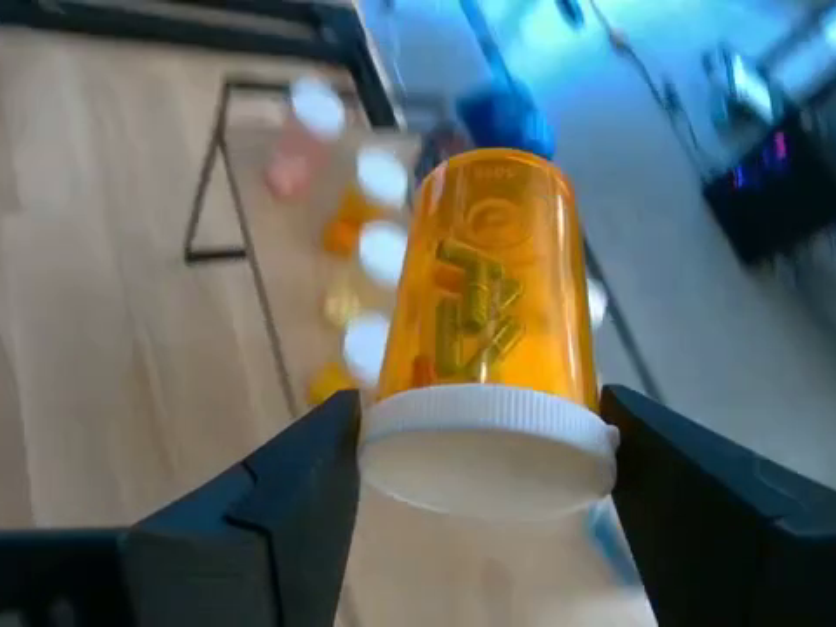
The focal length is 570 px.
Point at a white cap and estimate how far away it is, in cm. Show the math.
Position in the image: (380, 171)
Edge pixels: (357, 178), (408, 178)
Span in the image = 408 - 357 = 51 px
Actual span: about 2.5 cm
Depth = focal length * actual span / span in the image = 570 * 2.5 / 51 = 27.9 cm
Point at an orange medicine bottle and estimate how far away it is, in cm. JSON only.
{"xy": [488, 443], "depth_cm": 8.7}
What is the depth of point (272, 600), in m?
0.062
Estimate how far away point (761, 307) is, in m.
2.418
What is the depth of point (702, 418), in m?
1.934
